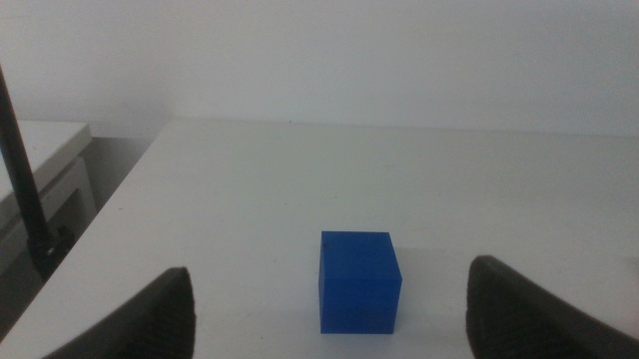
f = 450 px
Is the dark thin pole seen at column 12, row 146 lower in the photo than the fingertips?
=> no
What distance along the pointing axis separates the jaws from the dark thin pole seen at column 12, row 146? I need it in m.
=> 0.301
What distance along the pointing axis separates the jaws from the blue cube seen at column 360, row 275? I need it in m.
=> 0.144
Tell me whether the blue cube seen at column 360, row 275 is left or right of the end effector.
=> right
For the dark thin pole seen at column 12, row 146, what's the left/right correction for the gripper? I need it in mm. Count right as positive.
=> -284
